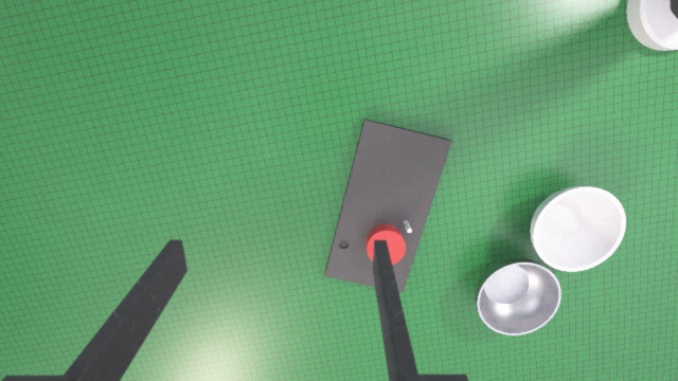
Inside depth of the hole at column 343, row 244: 5 mm
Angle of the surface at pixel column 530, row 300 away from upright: 47°
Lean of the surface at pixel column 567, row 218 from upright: 90°
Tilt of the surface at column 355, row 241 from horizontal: 0°
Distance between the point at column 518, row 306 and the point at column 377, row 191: 221 mm
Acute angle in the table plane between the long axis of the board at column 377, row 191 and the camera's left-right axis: 77°
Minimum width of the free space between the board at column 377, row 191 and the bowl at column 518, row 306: 74 mm
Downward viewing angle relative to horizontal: 73°
